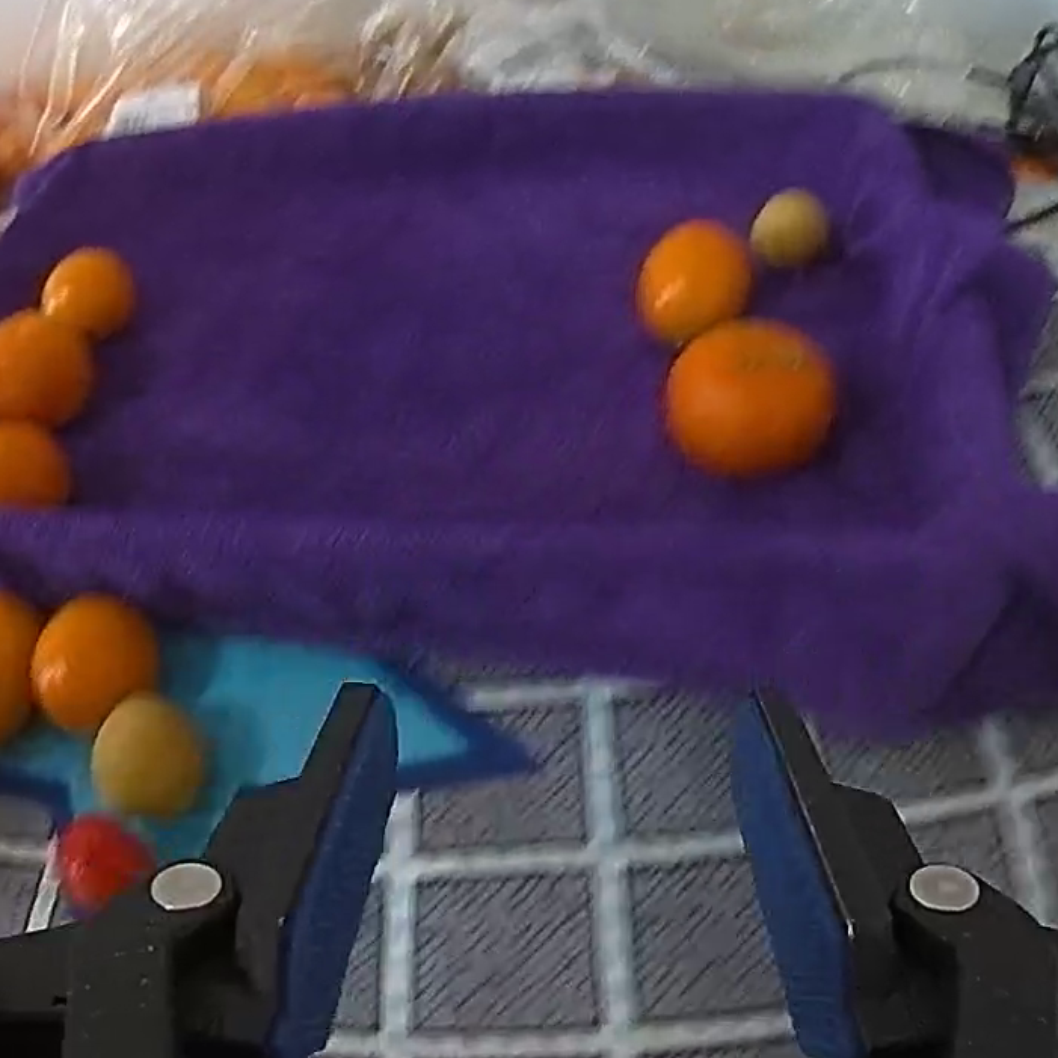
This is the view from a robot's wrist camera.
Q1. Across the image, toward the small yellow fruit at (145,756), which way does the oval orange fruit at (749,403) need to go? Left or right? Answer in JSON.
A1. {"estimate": "left"}

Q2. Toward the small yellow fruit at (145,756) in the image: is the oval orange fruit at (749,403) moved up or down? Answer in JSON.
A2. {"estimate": "down"}

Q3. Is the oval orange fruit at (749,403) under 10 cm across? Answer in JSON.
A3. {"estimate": true}

